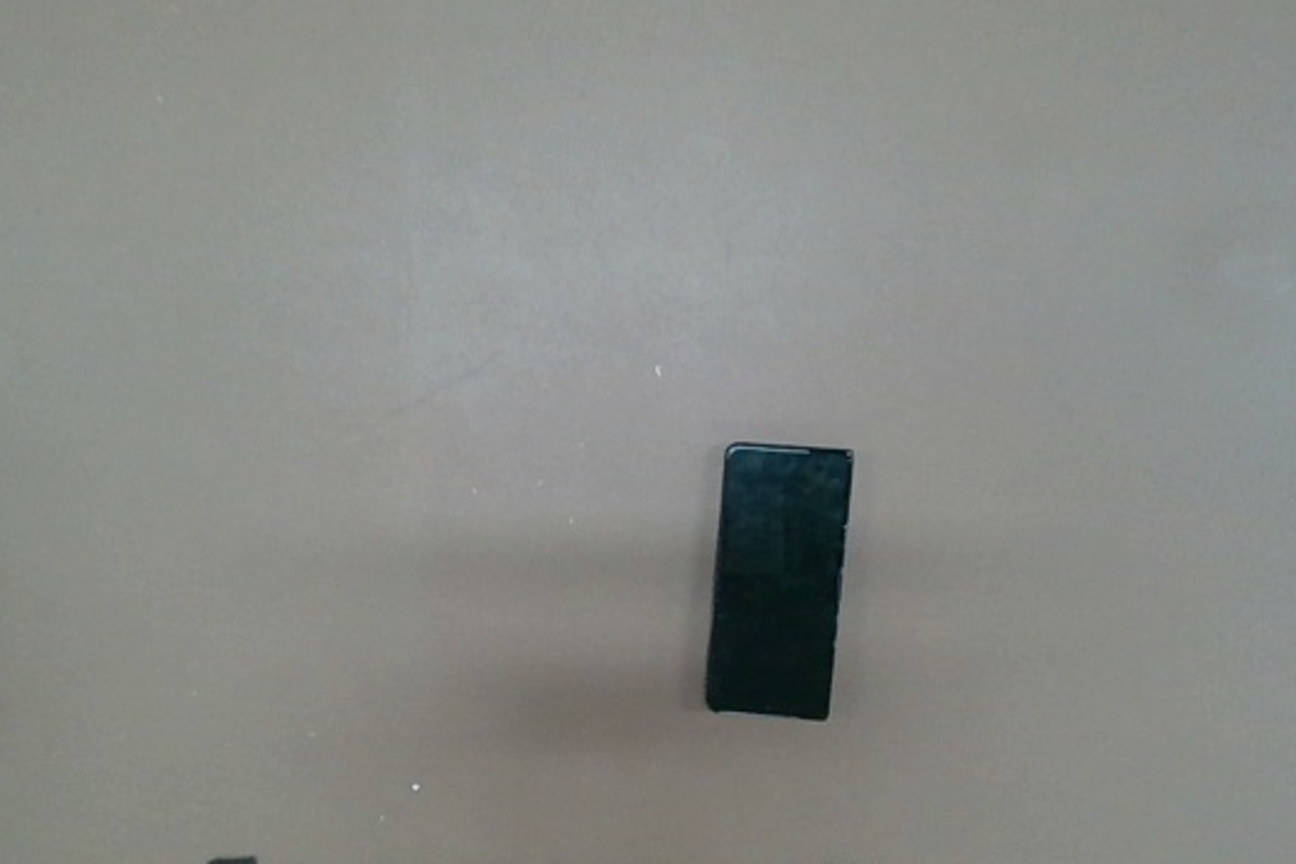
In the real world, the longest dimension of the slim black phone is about 15.5 centimeters.
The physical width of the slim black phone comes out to 7.2 centimeters.
